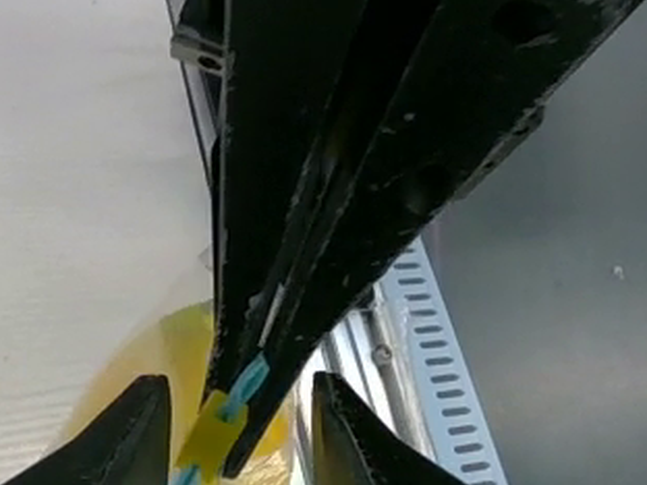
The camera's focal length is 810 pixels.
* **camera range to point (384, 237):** 0.144 m.
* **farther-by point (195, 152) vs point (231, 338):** 0.358 m.
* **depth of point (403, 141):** 0.133 m.
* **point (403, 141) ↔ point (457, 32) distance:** 0.021 m.
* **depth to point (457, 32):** 0.117 m.
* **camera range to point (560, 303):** 0.549 m.
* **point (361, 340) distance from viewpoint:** 0.480 m.
